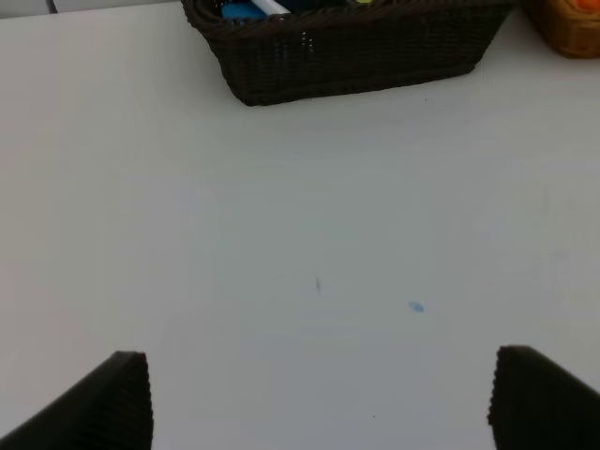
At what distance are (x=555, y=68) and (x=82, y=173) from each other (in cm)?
45.8

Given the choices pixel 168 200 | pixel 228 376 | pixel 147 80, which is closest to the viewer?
pixel 228 376

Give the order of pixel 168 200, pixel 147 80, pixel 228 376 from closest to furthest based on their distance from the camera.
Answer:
pixel 228 376, pixel 168 200, pixel 147 80

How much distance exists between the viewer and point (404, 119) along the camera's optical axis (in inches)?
20.60

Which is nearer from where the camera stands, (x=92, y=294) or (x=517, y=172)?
(x=92, y=294)

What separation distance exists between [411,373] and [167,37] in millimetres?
418

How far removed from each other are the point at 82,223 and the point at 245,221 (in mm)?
124

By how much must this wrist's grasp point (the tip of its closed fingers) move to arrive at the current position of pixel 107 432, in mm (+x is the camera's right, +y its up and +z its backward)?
(-38, -5, 24)

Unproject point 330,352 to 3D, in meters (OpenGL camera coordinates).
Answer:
(0.017, -0.084, -0.381)

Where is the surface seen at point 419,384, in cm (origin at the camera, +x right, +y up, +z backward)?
(7.4, -10.1, -36.9)

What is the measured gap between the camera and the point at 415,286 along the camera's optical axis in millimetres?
414

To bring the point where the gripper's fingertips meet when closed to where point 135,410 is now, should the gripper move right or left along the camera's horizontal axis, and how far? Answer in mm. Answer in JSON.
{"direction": "left", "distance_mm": 37}

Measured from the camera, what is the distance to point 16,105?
521 millimetres

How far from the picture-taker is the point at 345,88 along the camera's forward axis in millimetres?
526

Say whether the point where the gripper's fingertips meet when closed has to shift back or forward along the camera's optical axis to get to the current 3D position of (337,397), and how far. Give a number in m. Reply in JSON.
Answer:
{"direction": "forward", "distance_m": 0.239}

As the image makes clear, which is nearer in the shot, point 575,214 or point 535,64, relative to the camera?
point 575,214

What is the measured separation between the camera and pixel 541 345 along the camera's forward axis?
1.274 ft

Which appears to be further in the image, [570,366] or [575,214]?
[575,214]

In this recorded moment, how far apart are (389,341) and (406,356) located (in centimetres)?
1.5

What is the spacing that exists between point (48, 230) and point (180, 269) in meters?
0.109

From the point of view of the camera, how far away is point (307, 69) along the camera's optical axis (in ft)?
1.619

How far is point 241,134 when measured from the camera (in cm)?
50.6

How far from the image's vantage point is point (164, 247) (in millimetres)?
430

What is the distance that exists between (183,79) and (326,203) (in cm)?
20.3

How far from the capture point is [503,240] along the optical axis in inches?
17.39

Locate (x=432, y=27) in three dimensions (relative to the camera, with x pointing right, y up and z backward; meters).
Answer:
(0.106, 0.167, -0.479)

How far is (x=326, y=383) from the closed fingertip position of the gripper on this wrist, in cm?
25.4
